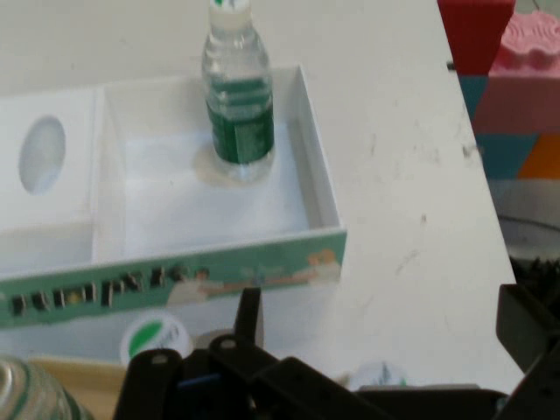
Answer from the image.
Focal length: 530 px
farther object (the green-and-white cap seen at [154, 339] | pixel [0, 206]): pixel [0, 206]
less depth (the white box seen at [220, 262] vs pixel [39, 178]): white box seen at [220, 262]
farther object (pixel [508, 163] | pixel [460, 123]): pixel [508, 163]
